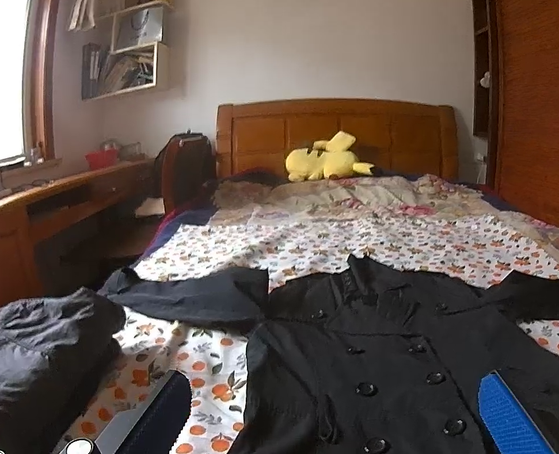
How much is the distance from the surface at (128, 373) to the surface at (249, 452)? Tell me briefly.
Looks like 25.9 centimeters.
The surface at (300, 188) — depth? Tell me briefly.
Approximately 183.3 centimeters.
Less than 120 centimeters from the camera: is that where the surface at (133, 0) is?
no
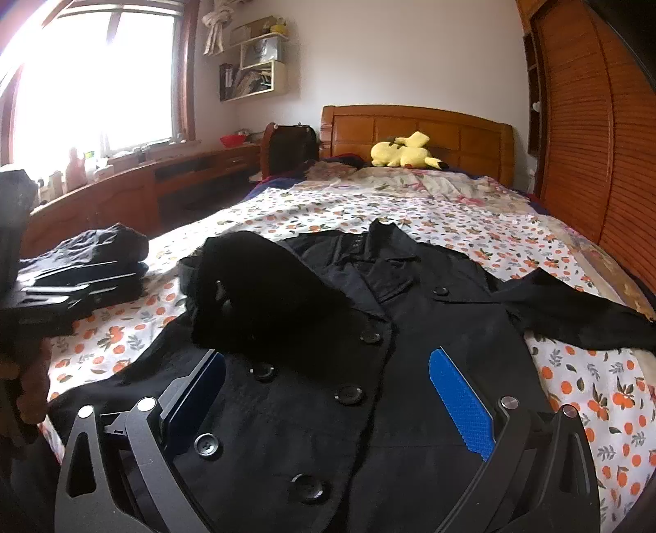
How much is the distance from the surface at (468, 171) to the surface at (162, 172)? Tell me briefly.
Looks like 194.1 centimeters.
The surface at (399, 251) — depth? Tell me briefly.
Approximately 48.8 centimeters.
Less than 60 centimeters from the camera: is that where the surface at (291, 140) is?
no
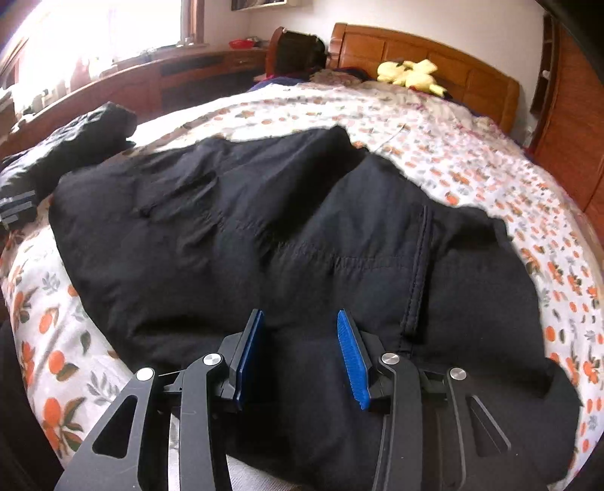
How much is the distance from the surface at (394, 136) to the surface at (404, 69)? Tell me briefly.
Looks like 122.3 centimeters.
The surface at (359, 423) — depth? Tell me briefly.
Approximately 8.2 centimeters.
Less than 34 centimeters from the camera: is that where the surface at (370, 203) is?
yes
